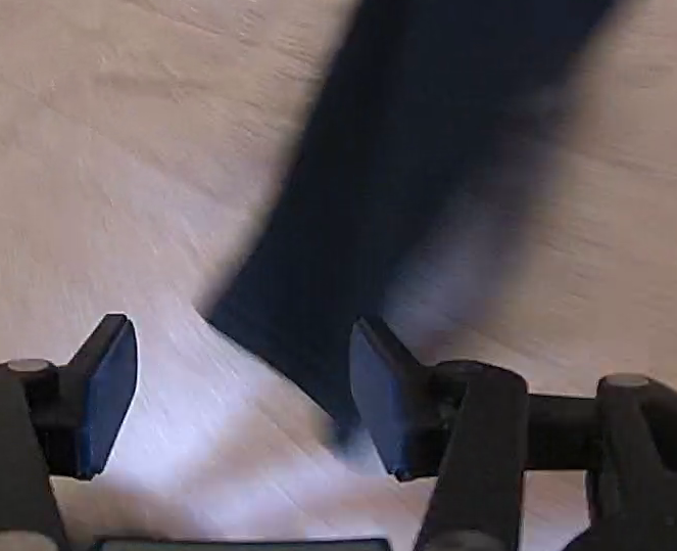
<question>I'd like the distance from the camera to the spot at 78,79. (in mm) Tell me briefly.</question>
<answer>I'd estimate 352 mm.</answer>
<question>Distance of the spot at 405,69 from the lens? (in mm) Tell me briefly.</question>
<answer>264 mm or so.</answer>
<question>How far does the camera sit from the spot at 77,446? (in mm) Tell me briefly.</question>
<answer>About 98 mm.</answer>
<question>Checking: how far is the spot at 595,286 from my camera right now? (in mm) Tell me briefly.</question>
<answer>It's about 227 mm away.</answer>
<question>Do you think the spot at 134,75 or the spot at 417,139 is closer to the camera? Tell me briefly.</question>
<answer>The spot at 417,139.</answer>
